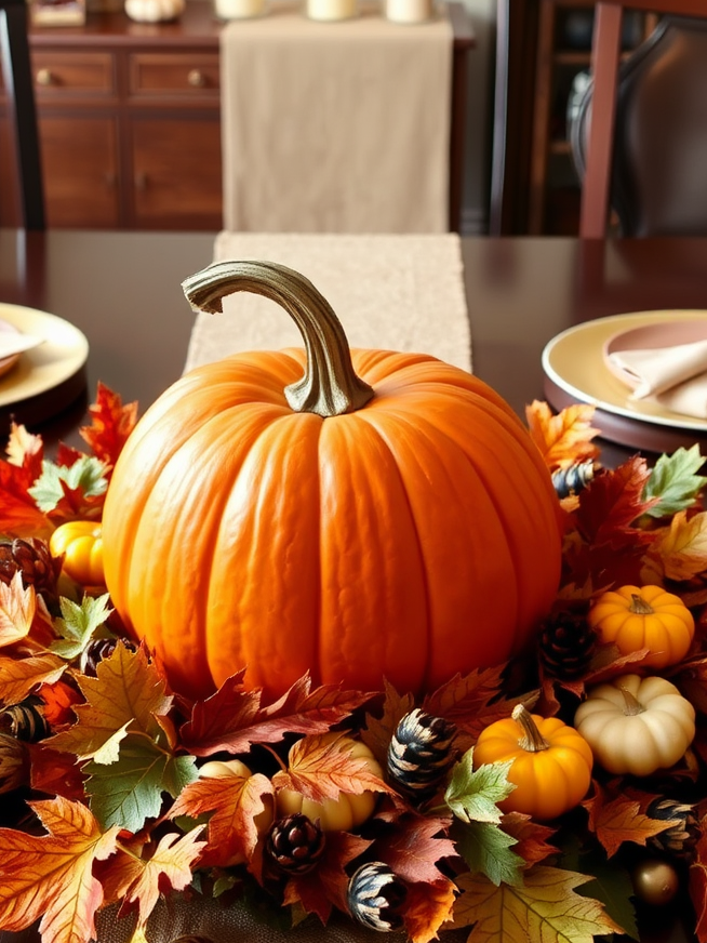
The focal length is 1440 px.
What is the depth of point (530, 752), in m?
0.644
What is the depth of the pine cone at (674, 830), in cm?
64.2
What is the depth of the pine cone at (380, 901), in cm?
60.4
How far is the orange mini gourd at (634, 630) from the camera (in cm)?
72.5
